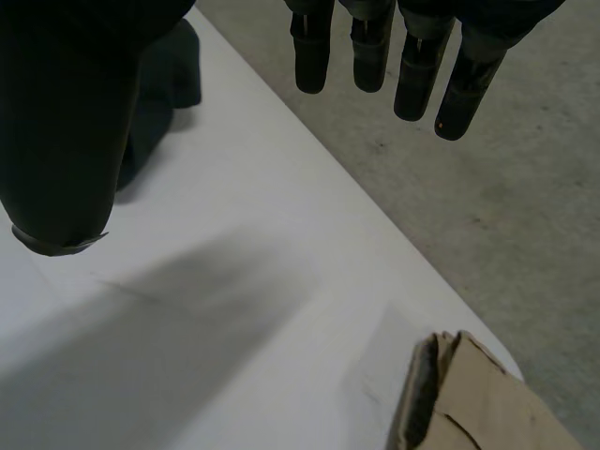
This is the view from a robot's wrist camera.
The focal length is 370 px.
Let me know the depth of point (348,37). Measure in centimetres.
I'd say 62.4 centimetres.
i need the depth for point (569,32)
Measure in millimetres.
Approximately 497 millimetres.
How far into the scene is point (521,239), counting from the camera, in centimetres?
Estimated at 58.1 centimetres.
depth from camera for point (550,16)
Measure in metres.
Its depth is about 0.502 metres.
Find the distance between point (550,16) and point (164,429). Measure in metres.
The distance is about 0.651 metres.
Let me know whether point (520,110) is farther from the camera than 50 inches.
nope
